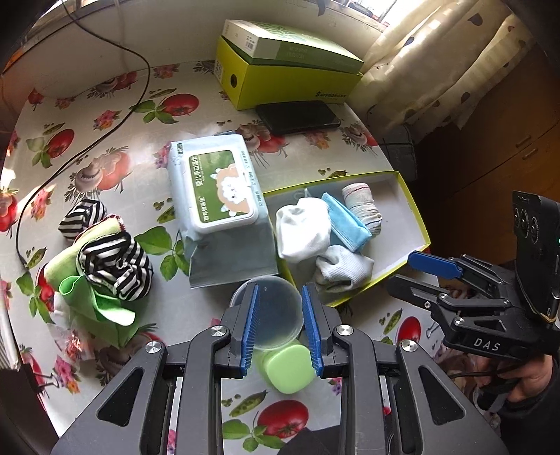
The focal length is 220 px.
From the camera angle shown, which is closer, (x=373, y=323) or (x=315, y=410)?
(x=315, y=410)

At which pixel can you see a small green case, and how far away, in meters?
(287,368), 0.172 meters

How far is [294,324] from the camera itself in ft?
0.63

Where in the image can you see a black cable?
(88, 148)

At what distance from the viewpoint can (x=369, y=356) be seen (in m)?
0.06

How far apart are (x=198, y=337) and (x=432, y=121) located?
99.8 cm

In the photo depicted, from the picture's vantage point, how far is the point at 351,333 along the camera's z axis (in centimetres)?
7.7

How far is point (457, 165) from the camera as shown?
680mm

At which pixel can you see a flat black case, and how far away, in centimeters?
[298,117], 34.8 centimeters

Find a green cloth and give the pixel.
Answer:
(95,308)

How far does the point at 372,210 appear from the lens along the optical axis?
0.28m

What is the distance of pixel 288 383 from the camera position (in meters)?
0.17

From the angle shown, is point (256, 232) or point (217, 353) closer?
point (217, 353)

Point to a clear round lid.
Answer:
[277, 301]

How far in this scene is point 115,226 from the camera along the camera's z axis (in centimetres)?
17.3

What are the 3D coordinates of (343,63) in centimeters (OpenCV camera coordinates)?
(12.3, -32.2, 29.6)

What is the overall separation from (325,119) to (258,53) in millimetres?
193

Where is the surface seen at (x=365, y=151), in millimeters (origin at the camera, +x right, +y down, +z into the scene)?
(178, -171, 392)

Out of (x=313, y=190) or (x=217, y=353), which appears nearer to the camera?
(x=217, y=353)

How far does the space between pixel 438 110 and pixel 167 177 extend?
0.94 metres

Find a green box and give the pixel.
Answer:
(291, 77)

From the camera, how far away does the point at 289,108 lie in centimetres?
35.1

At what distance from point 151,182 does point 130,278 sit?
13.5 centimetres
